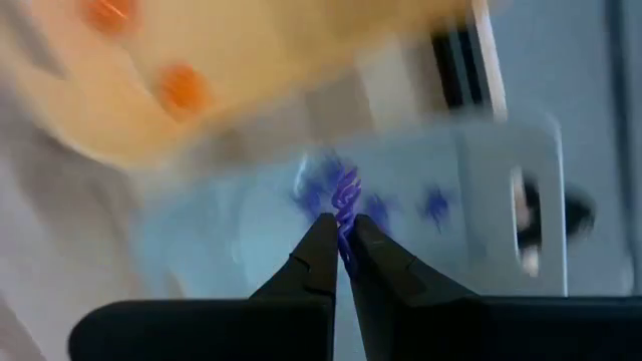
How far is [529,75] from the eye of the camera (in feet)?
0.747

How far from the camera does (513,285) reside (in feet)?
0.660

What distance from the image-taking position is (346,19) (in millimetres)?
197

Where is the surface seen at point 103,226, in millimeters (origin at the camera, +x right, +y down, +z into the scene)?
(-136, 29, 206)

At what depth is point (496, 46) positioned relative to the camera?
8.52 inches

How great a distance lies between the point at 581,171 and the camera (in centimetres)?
25.5

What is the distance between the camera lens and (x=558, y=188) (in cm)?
15.8

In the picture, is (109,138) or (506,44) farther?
(506,44)

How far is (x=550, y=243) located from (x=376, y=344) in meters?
0.146

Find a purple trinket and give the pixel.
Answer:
(345, 196)

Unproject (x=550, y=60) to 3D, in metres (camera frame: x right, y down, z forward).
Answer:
(0.165, -0.085, 0.230)

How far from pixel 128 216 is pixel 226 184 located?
65 mm

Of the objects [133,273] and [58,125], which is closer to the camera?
[58,125]

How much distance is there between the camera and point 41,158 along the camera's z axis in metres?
0.192

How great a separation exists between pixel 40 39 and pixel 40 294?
156 millimetres

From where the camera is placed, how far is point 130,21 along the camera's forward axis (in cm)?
18.1

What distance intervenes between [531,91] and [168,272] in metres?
0.282

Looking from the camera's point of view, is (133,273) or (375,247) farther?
(133,273)
